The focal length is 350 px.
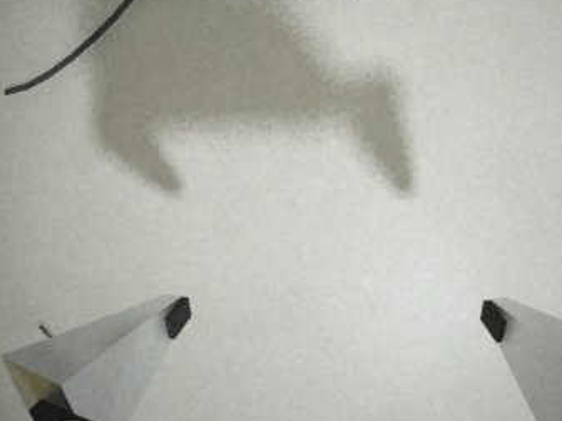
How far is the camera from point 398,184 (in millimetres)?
164

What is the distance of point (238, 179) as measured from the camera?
17.4 cm

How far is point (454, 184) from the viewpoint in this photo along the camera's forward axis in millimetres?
160

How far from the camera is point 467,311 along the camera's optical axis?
17.3 centimetres

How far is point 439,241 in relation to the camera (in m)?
0.167

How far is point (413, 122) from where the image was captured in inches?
6.15

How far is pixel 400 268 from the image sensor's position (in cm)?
17.2

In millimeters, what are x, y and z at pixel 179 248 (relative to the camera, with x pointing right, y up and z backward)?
(-55, -21, -186)

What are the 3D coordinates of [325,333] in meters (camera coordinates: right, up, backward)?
(0.022, -0.068, -0.186)

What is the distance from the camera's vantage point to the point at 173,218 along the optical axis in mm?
183

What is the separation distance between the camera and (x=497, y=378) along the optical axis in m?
0.181
